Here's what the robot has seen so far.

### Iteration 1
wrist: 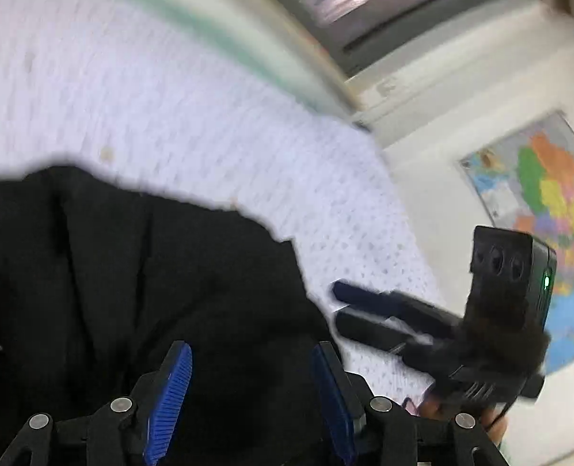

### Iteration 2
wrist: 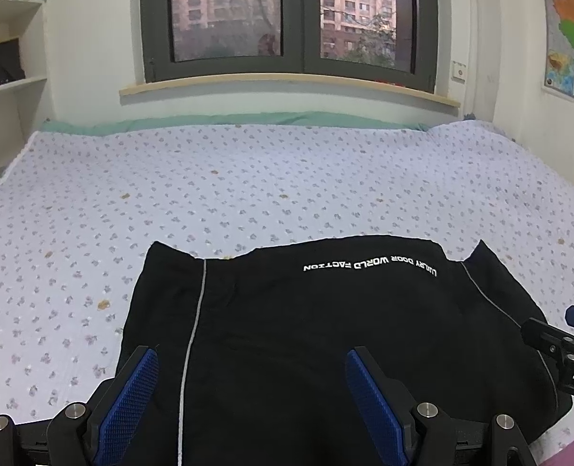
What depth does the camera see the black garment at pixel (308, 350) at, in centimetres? Approx. 21.9 cm
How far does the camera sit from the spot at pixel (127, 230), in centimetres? Approx. 46.7 cm
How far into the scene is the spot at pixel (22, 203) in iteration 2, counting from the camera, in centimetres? Approx. 51.8 cm
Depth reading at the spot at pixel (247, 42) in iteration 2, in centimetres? Approx. 94.8 cm
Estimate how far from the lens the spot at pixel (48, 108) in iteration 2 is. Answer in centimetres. Approx. 80.8 cm
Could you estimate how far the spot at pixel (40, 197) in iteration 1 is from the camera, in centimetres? Approx. 18.3 cm
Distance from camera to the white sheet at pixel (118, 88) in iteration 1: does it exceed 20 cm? Yes
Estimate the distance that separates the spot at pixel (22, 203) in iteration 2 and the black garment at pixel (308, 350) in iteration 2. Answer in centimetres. Approx. 76.6 cm
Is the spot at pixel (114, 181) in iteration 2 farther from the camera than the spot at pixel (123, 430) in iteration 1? Yes
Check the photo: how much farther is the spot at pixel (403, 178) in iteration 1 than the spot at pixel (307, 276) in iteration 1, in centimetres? Approx. 58.9 cm
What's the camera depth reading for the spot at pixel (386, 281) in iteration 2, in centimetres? Approx. 27.4 cm
